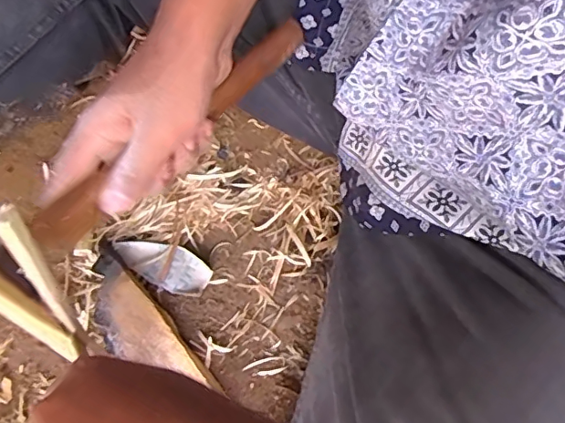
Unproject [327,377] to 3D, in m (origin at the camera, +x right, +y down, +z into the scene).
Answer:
(0.032, 0.120, 0.371)

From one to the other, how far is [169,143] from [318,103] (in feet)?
0.522

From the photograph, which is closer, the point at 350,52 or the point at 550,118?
the point at 550,118

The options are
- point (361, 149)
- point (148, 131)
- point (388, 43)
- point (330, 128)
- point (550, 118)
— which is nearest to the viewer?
point (550, 118)

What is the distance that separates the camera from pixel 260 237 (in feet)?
1.705

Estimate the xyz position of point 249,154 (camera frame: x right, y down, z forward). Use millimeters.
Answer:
(-35, -61, 554)

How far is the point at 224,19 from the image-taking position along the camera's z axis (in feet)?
1.070

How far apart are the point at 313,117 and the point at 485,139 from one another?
0.752 feet

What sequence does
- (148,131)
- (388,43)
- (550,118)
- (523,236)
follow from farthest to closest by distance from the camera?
(148,131) > (388,43) > (523,236) > (550,118)

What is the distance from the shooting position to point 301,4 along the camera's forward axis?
16.73 inches

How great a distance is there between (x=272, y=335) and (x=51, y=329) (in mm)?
211

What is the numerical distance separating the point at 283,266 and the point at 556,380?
26.7 cm

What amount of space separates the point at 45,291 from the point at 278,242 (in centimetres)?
25.2

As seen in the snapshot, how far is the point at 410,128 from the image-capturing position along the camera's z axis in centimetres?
28.3

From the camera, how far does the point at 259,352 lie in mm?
475

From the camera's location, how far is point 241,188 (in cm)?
53.7

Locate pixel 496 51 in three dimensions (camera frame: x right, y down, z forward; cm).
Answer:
(8.0, -6.0, 19.4)

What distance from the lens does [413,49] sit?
25.5cm

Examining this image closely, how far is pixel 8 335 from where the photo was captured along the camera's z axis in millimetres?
487

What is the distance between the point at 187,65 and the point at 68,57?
0.238m

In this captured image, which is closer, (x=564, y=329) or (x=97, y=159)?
(x=564, y=329)

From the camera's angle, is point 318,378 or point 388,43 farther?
point 318,378

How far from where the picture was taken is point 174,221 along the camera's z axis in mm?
524
